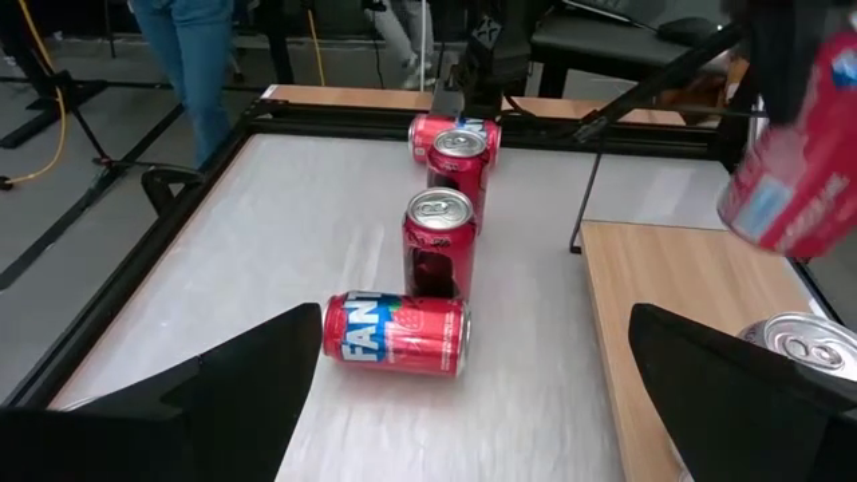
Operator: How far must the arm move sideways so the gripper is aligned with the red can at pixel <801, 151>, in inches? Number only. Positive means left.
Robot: -7.1
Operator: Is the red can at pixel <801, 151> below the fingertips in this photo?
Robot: no
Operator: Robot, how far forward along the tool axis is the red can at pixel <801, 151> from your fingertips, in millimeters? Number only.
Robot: 127
